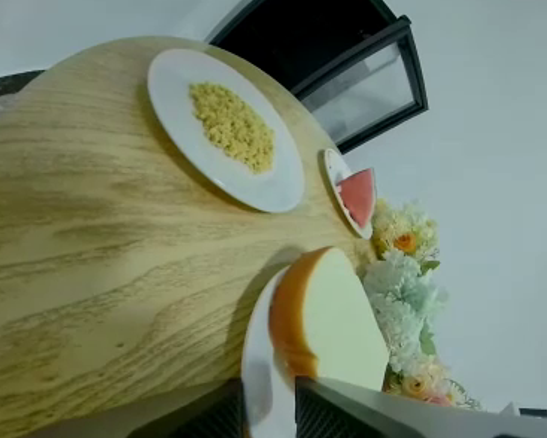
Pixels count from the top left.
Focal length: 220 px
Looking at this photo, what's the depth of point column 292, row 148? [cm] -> 23.1
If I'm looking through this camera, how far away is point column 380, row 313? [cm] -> 20.5
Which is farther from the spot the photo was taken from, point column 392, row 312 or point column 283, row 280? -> point column 392, row 312
